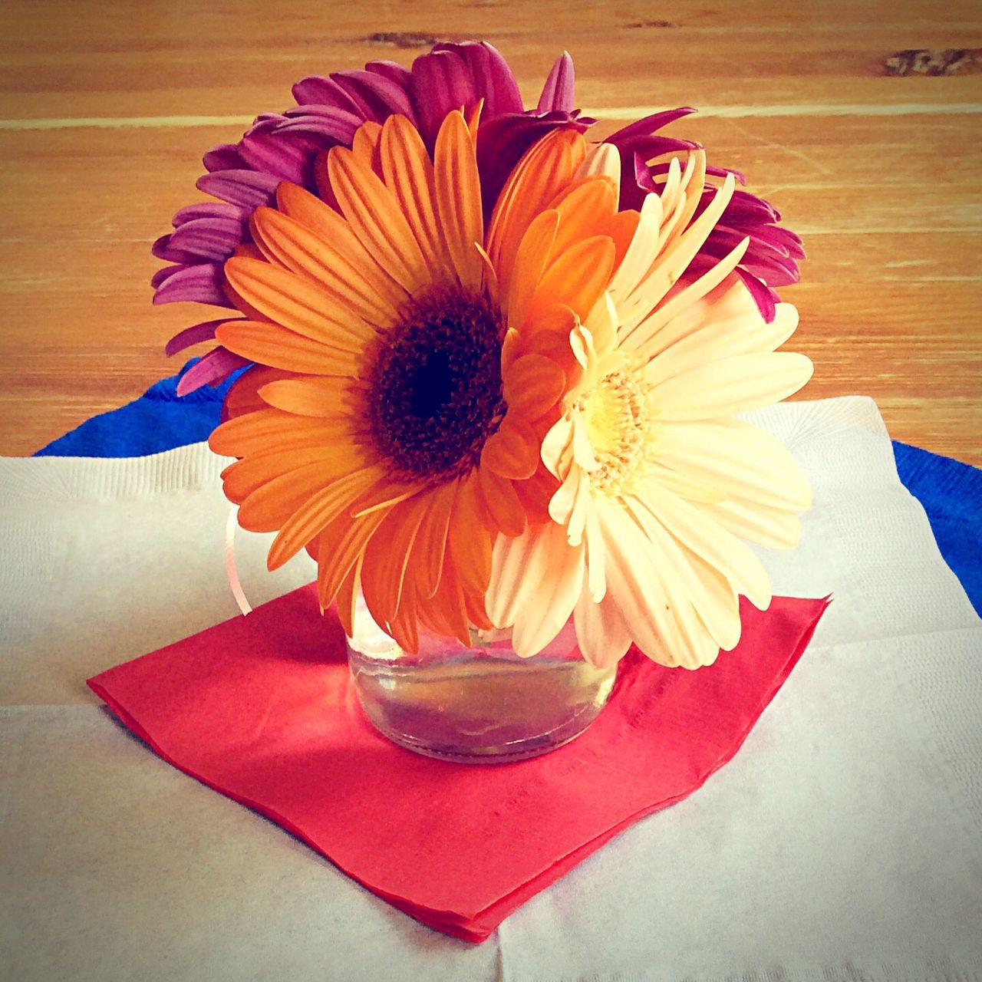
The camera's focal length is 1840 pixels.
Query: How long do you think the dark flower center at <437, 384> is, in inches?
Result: 1.5 inches
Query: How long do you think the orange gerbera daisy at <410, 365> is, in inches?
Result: 4.1 inches
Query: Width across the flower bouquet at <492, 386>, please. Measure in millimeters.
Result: 129 millimeters
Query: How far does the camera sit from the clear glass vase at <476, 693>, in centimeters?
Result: 41.3 centimeters
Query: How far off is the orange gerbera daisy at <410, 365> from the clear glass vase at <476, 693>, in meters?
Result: 0.081 meters
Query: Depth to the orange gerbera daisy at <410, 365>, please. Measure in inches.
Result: 14.8 inches
